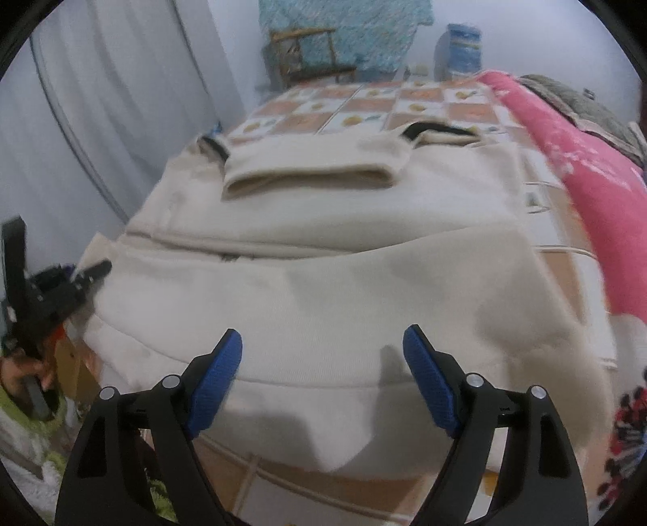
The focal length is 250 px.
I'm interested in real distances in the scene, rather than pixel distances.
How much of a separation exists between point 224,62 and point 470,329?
191.7 centimetres

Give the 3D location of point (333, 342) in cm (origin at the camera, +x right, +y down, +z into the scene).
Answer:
(0.8, 4.4, 13.7)

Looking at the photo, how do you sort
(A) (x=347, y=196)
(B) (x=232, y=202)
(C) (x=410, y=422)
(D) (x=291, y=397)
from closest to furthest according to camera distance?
1. (C) (x=410, y=422)
2. (D) (x=291, y=397)
3. (A) (x=347, y=196)
4. (B) (x=232, y=202)

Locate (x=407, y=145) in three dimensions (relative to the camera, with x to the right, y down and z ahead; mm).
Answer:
(83, -114, 205)

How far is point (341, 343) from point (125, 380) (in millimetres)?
186

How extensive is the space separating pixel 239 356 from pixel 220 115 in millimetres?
2004

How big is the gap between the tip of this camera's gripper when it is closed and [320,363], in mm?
18

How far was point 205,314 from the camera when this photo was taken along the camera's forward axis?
0.166 metres

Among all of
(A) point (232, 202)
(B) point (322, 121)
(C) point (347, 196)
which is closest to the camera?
(C) point (347, 196)

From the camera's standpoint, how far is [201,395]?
2.72 inches

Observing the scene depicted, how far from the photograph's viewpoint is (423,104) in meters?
0.368

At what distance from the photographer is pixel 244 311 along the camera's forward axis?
16.1 cm

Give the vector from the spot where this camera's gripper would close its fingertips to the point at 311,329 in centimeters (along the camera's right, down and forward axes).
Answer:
(-0.6, 0.1, 1.6)

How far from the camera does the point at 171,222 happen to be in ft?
0.742

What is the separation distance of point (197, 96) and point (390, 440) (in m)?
1.958

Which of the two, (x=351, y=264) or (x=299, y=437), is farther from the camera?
(x=351, y=264)

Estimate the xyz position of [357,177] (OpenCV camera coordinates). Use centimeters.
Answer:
(3.4, -7.9, 21.2)

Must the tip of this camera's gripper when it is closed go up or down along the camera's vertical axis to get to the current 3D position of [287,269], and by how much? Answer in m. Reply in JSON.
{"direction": "up", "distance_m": 0.034}

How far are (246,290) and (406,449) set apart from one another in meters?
0.142

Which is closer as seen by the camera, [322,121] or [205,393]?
[205,393]

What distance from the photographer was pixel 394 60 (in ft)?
4.339

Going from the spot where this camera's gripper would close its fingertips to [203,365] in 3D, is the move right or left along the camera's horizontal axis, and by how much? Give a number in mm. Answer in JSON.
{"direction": "left", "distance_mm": 45}

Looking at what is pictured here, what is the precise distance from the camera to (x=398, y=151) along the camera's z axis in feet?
0.660

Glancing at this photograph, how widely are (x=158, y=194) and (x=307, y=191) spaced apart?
210 millimetres

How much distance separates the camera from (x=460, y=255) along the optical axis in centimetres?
12.9

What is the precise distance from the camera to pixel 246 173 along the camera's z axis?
23.0 cm

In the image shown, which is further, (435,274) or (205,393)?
(435,274)
